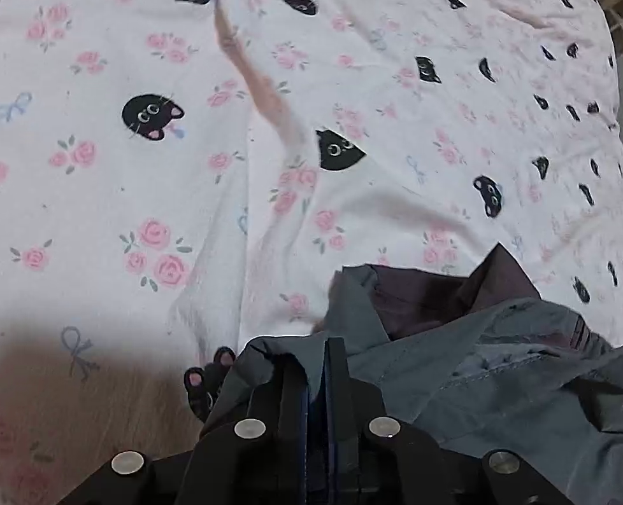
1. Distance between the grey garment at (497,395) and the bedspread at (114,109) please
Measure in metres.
about 0.216 m
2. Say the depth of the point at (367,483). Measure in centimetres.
about 6.7 cm
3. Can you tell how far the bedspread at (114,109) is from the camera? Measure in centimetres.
about 15.4 cm
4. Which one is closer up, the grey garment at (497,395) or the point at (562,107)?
the grey garment at (497,395)
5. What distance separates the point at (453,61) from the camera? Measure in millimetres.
about 323 mm
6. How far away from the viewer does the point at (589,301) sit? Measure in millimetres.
about 317 mm
